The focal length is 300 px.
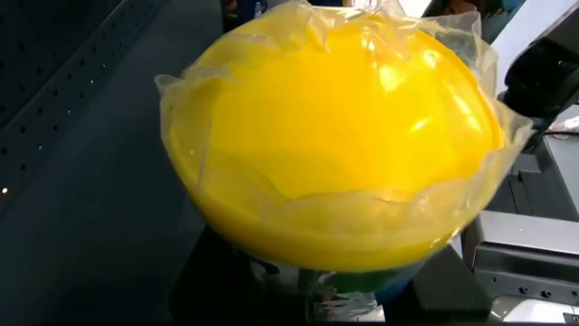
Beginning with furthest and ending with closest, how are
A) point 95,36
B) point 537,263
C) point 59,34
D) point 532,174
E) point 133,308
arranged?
point 532,174 > point 537,263 > point 95,36 > point 59,34 > point 133,308

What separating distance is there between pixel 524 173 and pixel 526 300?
0.192 meters

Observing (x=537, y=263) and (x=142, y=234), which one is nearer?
(x=142, y=234)

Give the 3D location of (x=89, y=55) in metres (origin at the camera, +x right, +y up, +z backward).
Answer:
(-0.227, 0.130, -0.339)

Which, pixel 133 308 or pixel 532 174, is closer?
pixel 133 308

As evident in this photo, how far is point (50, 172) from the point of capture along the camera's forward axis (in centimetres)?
28.7

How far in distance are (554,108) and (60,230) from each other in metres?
0.587

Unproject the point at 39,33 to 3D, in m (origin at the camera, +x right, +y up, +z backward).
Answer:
(-0.231, 0.127, -0.277)

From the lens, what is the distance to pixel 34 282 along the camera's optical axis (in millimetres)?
231

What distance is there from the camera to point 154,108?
0.342m

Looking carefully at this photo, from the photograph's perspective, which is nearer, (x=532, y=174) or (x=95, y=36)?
(x=95, y=36)

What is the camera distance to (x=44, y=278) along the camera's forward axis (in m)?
0.233

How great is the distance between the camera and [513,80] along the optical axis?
41.5 cm

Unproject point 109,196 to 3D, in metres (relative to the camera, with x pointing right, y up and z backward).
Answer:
(-0.165, -0.025, -0.275)

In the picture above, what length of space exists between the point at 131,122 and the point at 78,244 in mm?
138

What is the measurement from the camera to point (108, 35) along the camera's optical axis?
363 millimetres

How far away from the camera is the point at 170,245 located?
25.1 centimetres

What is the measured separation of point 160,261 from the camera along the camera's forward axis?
244mm

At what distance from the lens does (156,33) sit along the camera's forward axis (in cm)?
43.2

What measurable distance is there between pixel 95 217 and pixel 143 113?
128 millimetres

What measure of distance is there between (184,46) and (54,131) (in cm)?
19.6

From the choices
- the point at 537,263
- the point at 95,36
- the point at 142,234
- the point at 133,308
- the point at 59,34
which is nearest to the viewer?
the point at 133,308
